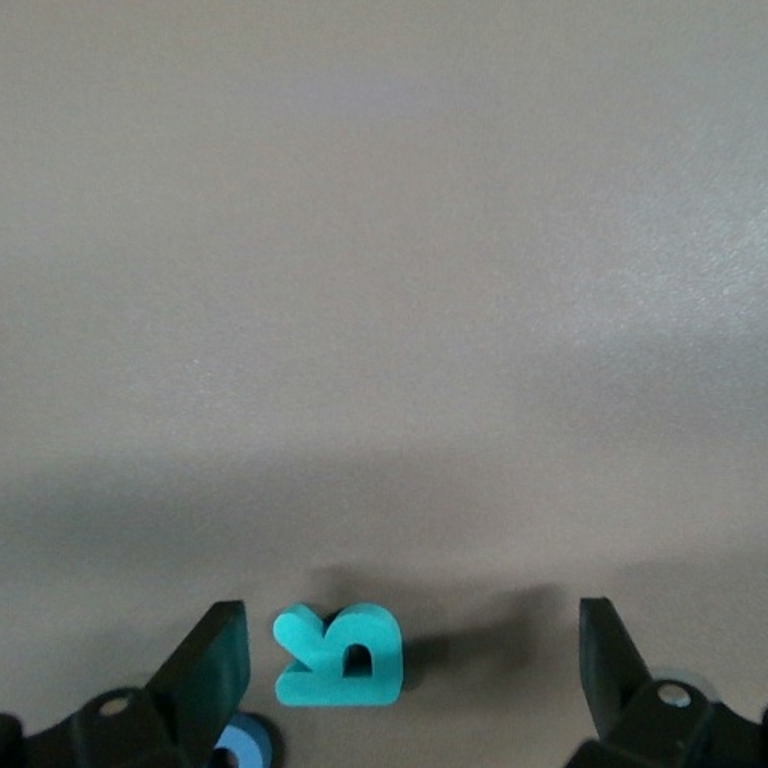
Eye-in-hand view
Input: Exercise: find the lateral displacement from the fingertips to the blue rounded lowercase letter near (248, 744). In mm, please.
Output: Left 45 millimetres
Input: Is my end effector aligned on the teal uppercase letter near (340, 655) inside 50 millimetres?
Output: Yes
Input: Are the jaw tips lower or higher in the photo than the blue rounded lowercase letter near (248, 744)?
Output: Higher
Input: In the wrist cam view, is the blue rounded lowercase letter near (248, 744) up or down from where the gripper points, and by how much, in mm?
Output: Down 38 millimetres
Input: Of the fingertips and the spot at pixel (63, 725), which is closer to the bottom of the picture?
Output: The spot at pixel (63, 725)
